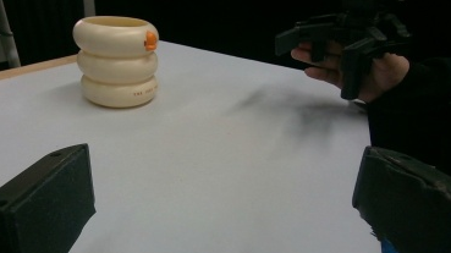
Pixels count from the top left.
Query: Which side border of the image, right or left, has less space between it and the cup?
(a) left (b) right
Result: a
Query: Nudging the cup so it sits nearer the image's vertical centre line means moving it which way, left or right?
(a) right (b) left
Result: a
